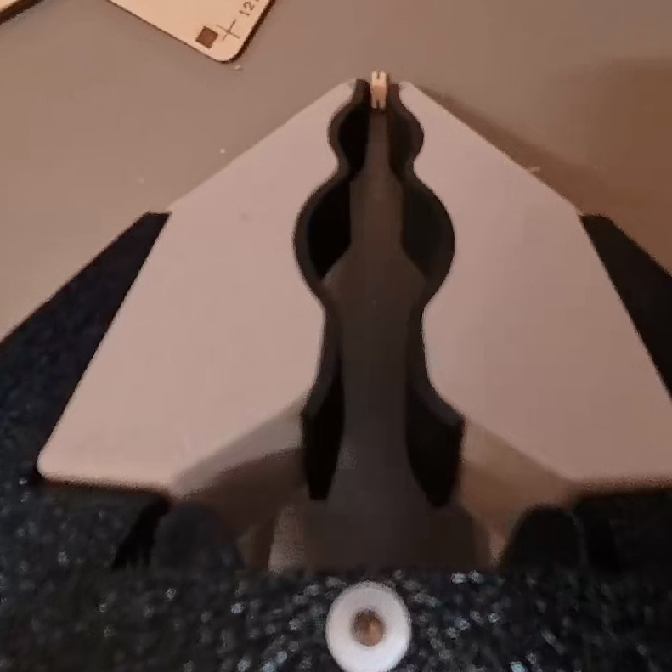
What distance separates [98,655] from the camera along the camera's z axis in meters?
0.057

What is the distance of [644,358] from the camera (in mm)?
77

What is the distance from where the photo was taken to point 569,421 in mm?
72

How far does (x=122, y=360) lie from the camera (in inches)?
3.15

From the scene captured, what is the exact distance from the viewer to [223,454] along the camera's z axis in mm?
72

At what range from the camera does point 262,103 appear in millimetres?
149
